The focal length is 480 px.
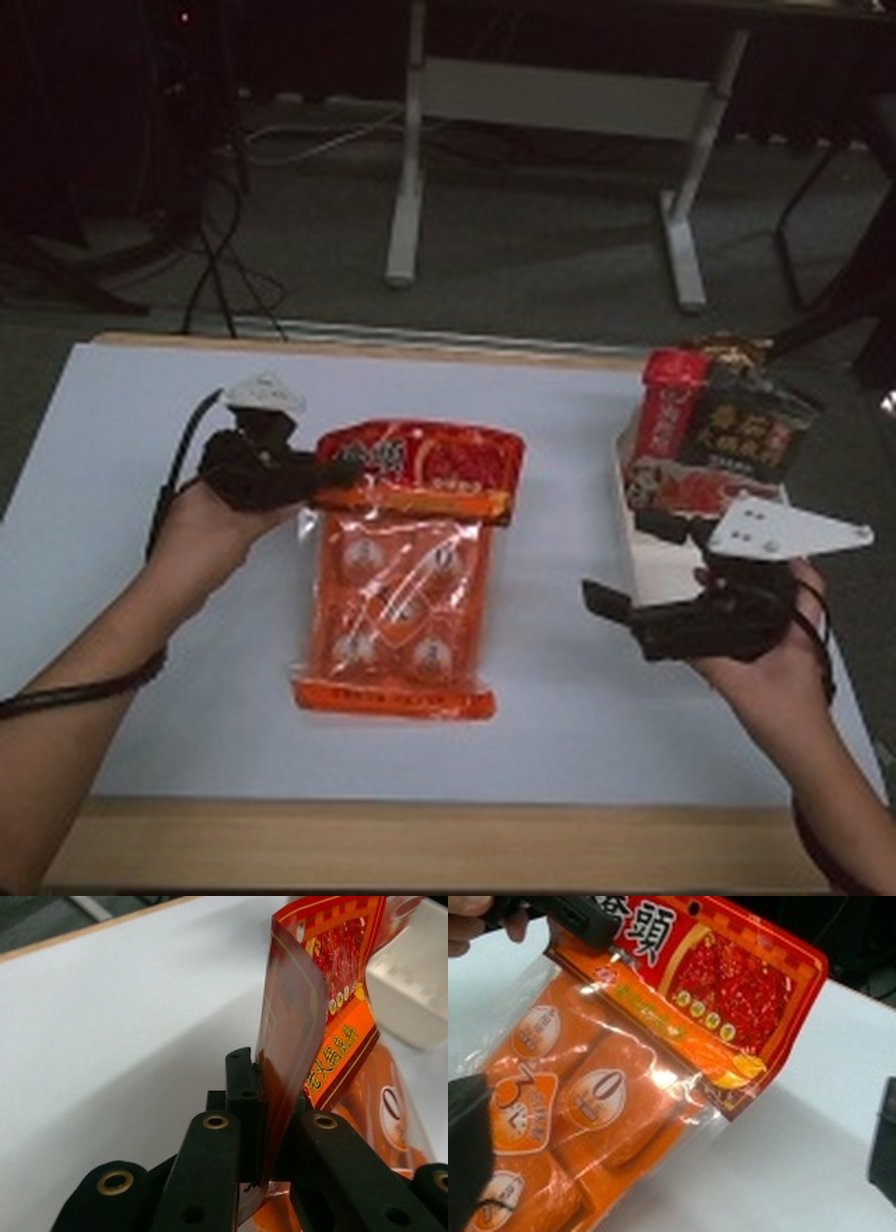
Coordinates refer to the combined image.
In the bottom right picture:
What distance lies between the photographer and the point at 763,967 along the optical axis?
27.0 cm

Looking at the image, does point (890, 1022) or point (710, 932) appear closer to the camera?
point (710, 932)

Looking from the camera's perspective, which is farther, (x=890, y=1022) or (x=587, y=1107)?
(x=890, y=1022)

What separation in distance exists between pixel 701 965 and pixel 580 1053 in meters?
0.087

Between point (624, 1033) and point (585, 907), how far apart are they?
0.083 meters

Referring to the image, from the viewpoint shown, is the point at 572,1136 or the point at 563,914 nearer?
the point at 572,1136

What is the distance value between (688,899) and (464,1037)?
24.7cm

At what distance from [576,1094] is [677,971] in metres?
0.095

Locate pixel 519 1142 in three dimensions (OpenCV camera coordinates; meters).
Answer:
(-0.085, 0.044, 0.259)

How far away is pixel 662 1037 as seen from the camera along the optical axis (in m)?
0.259

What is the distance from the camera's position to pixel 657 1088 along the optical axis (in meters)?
0.250

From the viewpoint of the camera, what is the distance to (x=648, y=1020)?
267mm

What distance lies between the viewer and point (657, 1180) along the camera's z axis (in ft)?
0.993

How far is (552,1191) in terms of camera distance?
248 mm

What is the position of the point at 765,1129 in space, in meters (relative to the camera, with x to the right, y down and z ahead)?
(0.065, 0.047, 0.341)

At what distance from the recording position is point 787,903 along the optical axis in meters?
1.525

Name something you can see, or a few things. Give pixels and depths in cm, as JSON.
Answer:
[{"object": "bag", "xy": [587, 1114], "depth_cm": 25.5}]

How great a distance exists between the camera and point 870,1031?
44.1 cm
